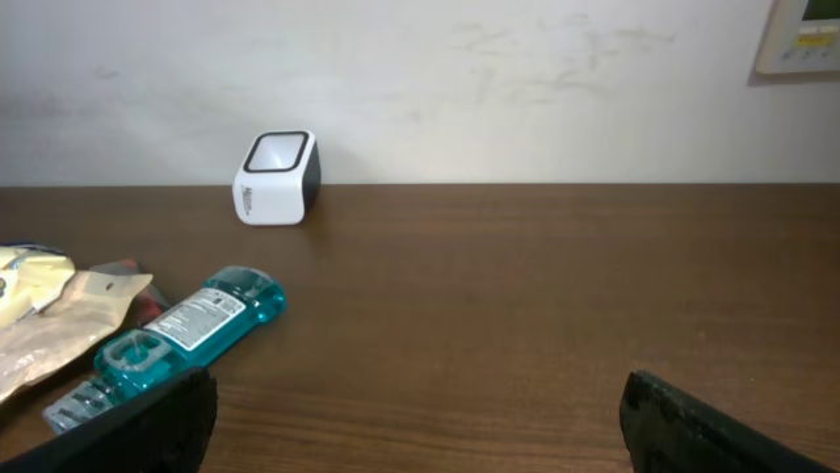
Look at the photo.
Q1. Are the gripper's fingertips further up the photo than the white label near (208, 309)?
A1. No.

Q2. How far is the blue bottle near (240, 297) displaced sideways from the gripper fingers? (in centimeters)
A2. Just about 14.9 cm left.

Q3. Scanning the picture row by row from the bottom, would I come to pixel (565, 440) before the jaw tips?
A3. Yes.

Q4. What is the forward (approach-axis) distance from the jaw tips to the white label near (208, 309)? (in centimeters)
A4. The white label near (208, 309) is 21.3 cm ahead.

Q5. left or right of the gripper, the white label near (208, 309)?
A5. Confirmed: left.

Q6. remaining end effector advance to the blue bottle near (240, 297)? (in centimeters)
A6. Roughly 23.0 cm.

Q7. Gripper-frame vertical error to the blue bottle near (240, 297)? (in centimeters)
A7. Move 12.5 cm down.

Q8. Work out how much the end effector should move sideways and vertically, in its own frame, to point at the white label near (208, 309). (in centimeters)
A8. You'd move 16.9 cm left and 12.5 cm down.

